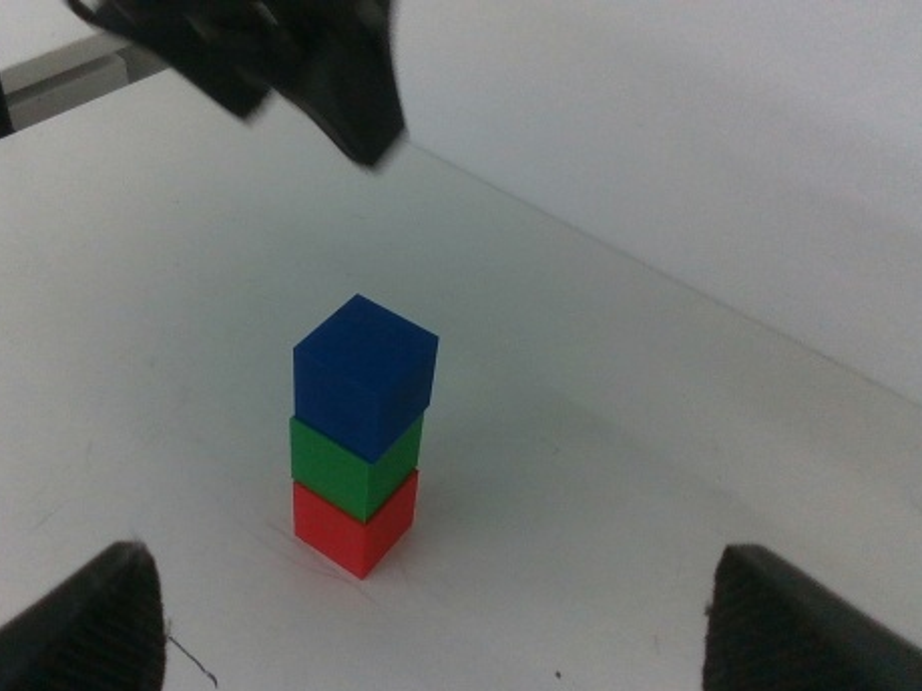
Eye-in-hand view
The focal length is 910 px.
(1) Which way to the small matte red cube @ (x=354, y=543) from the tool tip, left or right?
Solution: From the hand's current position, the small matte red cube @ (x=354, y=543) is to the left.
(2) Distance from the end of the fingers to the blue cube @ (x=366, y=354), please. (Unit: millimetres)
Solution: The Euclidean distance from the gripper fingertips to the blue cube @ (x=366, y=354) is 311 mm.
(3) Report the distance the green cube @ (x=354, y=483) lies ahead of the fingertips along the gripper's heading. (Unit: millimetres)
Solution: Along where the gripper points, the separation between its tips and the green cube @ (x=354, y=483) is 311 mm.
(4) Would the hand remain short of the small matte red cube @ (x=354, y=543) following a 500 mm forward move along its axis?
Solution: No
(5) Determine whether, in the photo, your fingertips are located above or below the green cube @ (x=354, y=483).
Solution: In the photo, the fingertips are below the green cube @ (x=354, y=483).
